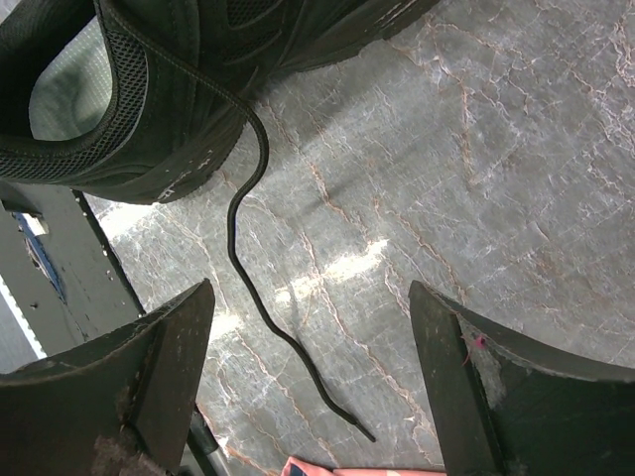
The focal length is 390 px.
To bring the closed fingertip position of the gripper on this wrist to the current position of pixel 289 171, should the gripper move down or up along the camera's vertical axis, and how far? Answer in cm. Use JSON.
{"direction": "up", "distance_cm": 6.1}

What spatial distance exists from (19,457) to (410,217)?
18.7cm

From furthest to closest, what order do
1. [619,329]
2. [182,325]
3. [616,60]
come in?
[619,329]
[616,60]
[182,325]

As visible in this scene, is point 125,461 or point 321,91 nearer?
point 125,461

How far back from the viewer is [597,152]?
178 millimetres

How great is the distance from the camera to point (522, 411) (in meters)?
0.07

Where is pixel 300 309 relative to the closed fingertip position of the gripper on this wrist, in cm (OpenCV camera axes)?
(-0.8, 2.4, 9.6)

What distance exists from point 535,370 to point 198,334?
0.10 metres

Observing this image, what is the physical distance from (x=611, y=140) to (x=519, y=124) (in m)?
0.04

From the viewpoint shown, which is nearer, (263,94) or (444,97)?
(444,97)

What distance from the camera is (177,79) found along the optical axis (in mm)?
145

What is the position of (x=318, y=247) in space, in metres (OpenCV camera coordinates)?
(0.002, 0.005, 0.232)

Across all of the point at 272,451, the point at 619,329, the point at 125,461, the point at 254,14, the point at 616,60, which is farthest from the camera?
the point at 272,451

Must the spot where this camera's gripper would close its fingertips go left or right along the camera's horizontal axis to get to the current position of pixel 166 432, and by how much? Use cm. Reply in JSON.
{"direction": "left", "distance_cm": 3.8}

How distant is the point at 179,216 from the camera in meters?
0.26

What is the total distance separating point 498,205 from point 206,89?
14.9 cm

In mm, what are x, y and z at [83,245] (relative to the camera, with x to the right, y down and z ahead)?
(-175, 5, 291)

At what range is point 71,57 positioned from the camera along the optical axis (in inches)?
7.47

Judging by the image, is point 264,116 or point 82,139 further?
point 264,116

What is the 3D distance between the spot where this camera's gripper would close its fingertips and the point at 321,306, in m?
0.09

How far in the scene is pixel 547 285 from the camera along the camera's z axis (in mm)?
197

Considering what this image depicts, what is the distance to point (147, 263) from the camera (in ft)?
0.91

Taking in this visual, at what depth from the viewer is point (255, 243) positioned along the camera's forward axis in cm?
24.5

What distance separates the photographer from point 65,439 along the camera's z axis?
0.06 m

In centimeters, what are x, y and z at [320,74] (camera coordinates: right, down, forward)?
(0.3, -8.9, 21.0)

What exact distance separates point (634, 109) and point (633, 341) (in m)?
0.11

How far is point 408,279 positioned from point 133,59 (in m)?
0.17
